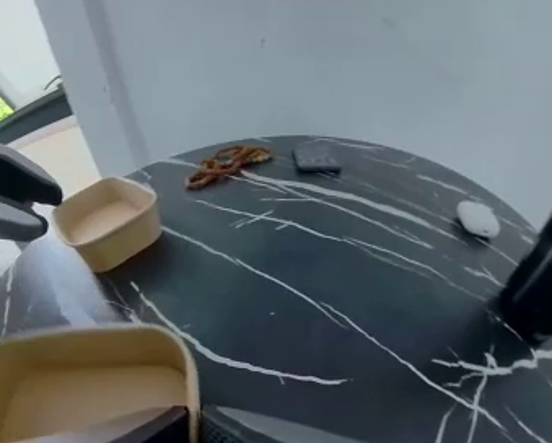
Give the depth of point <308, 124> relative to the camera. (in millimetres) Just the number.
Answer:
552
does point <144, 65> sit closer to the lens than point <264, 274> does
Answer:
No
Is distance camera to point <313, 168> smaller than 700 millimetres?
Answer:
Yes
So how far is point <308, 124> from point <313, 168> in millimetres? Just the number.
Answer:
196
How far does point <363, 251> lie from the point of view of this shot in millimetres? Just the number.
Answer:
254
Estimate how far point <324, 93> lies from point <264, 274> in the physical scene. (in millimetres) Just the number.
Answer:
441
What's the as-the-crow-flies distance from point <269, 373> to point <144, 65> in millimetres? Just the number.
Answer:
595
